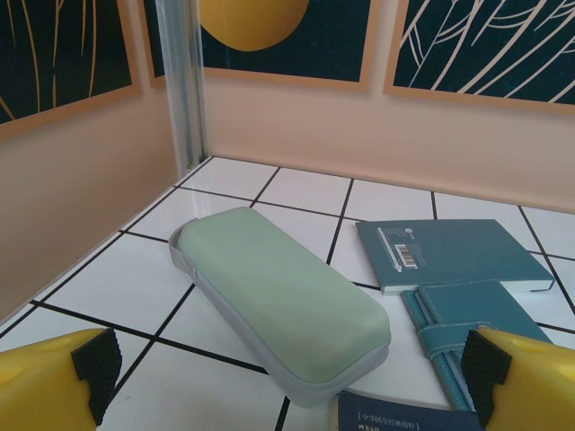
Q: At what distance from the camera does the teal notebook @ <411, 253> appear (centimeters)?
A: 31.5 centimeters
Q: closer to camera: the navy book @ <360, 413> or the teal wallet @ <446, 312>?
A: The navy book
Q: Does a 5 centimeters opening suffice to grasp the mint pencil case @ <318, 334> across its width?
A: No
